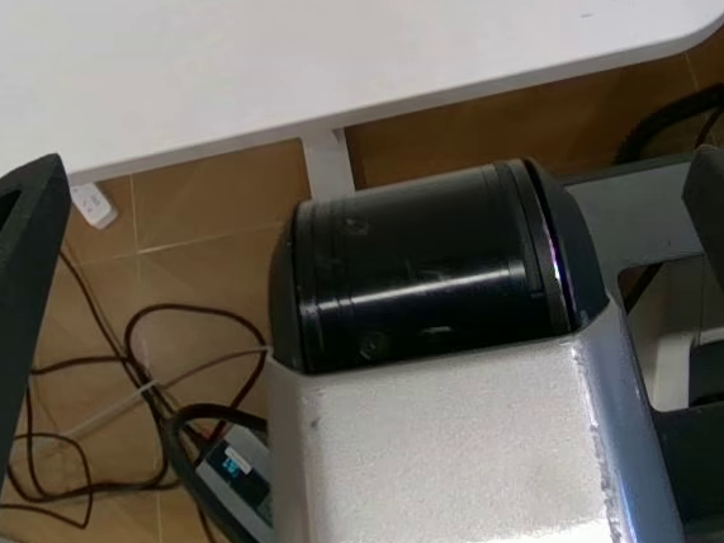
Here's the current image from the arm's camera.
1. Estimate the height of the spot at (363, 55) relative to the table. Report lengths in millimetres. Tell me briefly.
It's 0 mm up.
